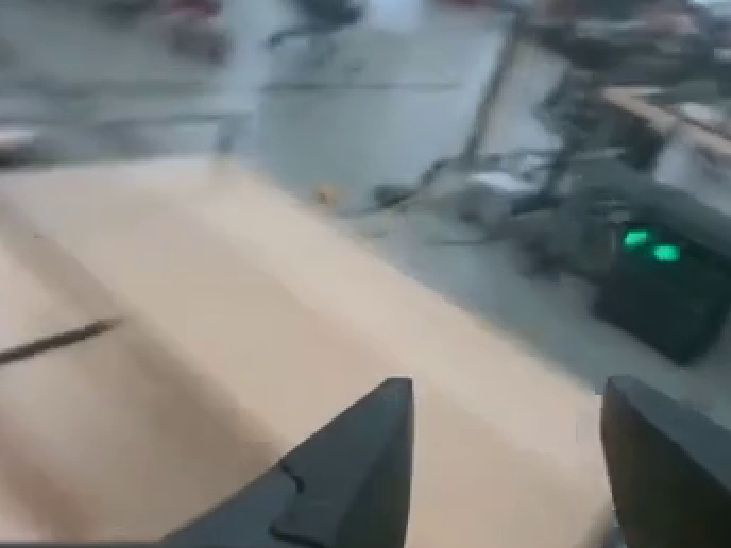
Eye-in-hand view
The spot at pixel (515, 368) appears at a camera distance of 42 cm.
Looking at the spot at pixel (695, 103) and the spot at pixel (111, 35), the camera sits closer to the spot at pixel (695, 103).
The distance from the camera to the spot at pixel (617, 58) is 304 cm.
The spot at pixel (304, 90) has a depth from the camera of 431 cm.
Judging by eye, the spot at pixel (532, 35) is 314 cm from the camera.
Measured point to point, the spot at pixel (304, 90) and the spot at pixel (676, 92) are 226 cm apart.
The spot at pixel (676, 92) is at a depth of 290 cm.
